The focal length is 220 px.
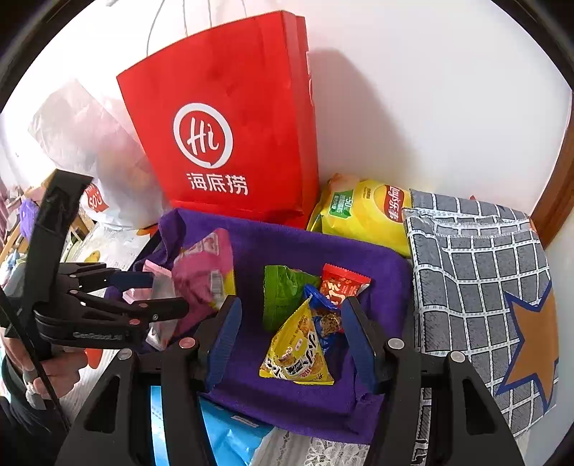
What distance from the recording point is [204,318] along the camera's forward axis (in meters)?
0.217

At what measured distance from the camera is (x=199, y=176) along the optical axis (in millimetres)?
257

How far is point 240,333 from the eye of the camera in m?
0.216

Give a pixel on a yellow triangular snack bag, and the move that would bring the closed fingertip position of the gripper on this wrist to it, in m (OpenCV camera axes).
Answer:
[297,355], offset (0.004, 0.044, 0.015)

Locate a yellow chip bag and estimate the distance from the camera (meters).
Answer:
[362,215], 0.264 meters

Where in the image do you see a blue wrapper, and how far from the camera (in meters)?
(319, 304), 0.193 meters

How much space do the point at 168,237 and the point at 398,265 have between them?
0.313 meters

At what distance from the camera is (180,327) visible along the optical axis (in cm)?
19.9

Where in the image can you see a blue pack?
(229, 437)

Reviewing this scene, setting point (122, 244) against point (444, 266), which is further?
point (122, 244)

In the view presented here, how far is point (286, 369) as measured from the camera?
140 mm

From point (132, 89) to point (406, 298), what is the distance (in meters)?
0.391

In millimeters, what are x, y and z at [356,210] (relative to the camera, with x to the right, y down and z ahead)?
(81, -40, 267)

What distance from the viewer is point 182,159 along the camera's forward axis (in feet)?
0.791

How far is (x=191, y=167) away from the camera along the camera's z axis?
0.249m

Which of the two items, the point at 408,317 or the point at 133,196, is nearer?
the point at 408,317

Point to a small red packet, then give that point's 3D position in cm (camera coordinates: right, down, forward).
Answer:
(340,283), at (5.3, 4.3, 22.9)

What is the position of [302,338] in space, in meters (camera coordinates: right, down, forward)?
(0.008, 0.071, 0.153)

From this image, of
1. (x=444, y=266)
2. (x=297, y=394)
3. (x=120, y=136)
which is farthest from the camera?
(x=120, y=136)

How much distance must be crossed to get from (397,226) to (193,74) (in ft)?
0.938

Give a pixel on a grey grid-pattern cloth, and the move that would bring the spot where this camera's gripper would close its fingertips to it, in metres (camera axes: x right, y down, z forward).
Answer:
(473, 269), offset (0.226, -0.004, 0.075)

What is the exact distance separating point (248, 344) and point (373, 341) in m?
0.165

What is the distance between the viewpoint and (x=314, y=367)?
0.501 feet
